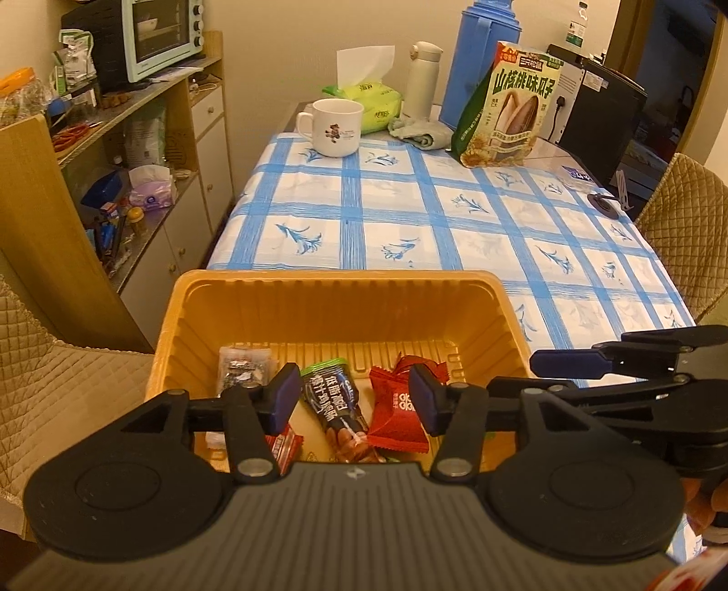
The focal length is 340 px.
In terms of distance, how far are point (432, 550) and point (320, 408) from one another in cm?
20.7

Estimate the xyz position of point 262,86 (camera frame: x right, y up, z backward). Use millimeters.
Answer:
(-354, 769, -1104)

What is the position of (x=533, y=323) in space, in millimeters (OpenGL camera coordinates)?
(197, -40, -337)

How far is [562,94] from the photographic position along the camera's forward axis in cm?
83.7

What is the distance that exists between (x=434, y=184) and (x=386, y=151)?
12.2cm

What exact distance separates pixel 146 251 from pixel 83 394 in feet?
1.379

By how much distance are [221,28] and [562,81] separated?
1214 mm

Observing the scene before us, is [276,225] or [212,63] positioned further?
[212,63]

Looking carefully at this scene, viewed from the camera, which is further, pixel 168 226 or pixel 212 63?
pixel 212 63

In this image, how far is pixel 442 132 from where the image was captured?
57.0cm

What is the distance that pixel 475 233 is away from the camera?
0.431 metres

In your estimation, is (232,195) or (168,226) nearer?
(168,226)

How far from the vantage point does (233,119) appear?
1201mm

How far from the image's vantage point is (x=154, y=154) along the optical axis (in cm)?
89.4

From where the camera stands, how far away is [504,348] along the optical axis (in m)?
0.246

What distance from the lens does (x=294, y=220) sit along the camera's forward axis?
0.409 meters

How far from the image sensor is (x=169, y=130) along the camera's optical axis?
2.955ft
